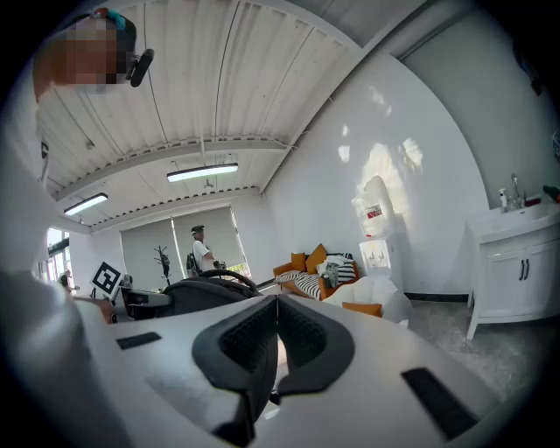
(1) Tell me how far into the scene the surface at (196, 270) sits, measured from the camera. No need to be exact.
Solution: around 173 centimeters
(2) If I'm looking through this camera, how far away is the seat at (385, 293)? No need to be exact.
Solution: around 87 centimeters
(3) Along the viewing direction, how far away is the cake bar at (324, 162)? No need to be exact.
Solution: I can't see the cake bar here.
